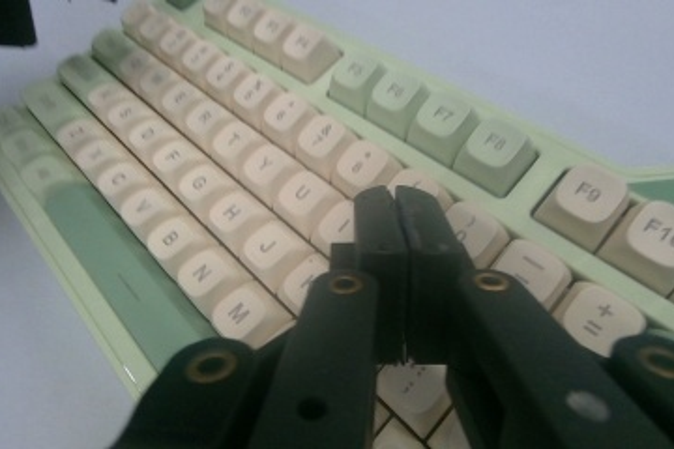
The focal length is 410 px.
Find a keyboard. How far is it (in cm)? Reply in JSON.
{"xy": [182, 159], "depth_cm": 14.4}
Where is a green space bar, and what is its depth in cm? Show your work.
Location: (160, 317)
Edges: (100, 288), (147, 254)
Span in the image = √((147 - 100)² + (288 - 254)²) = 58 px
Real span ≈ 1.7 cm
Distance = focal length × real span / span in the image = 410 × 1.7 / 58 = 12.0 cm
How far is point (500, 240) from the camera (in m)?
0.106
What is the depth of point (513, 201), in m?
0.117
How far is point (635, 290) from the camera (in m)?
0.097
